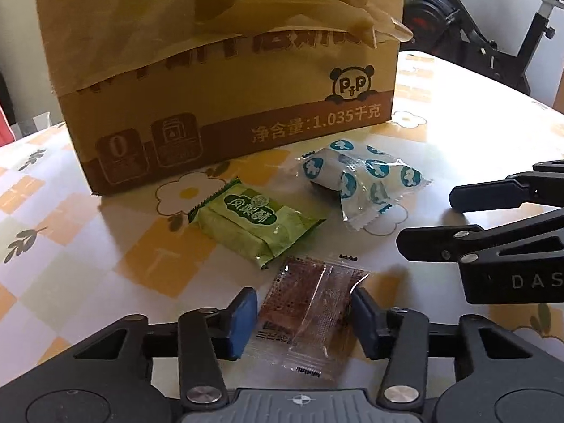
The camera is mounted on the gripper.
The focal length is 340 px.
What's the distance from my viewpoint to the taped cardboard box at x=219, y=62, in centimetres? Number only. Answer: 21.5
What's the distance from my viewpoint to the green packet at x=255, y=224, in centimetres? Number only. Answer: 19.1
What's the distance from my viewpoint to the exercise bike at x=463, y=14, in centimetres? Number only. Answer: 121.4
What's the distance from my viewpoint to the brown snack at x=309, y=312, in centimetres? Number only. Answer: 16.4
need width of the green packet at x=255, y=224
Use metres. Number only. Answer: 0.040
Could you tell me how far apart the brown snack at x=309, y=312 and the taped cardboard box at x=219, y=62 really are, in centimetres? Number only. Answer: 17.7
